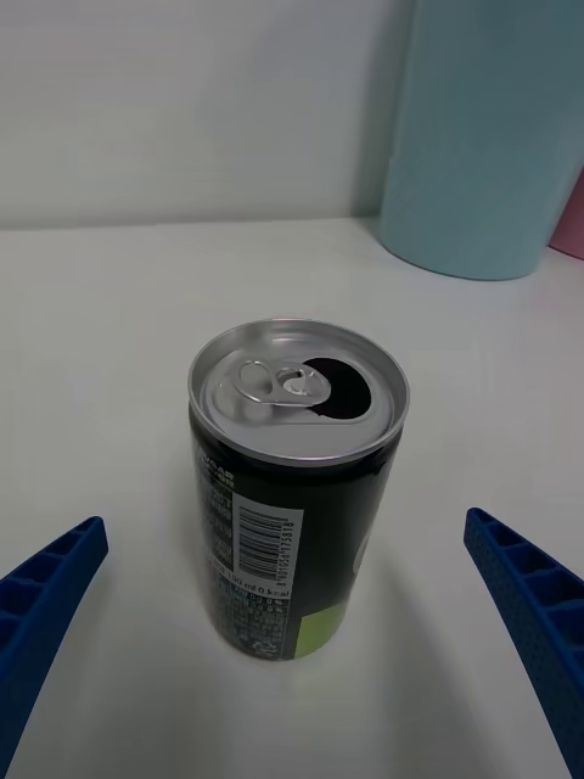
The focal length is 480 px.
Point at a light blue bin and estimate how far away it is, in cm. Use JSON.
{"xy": [481, 135], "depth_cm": 32.9}
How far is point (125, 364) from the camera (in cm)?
27.7
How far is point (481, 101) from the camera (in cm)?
31.8
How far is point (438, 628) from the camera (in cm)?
17.0
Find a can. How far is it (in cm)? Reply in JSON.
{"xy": [296, 487], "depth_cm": 10.1}
